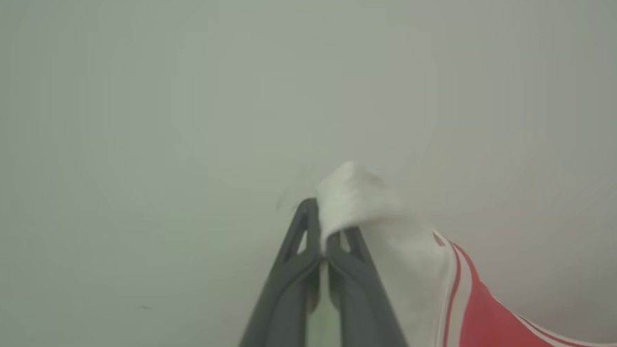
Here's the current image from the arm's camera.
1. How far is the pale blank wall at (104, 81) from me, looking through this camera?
24 cm
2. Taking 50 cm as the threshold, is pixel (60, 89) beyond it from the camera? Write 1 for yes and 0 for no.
0
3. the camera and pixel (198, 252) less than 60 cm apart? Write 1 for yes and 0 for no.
1
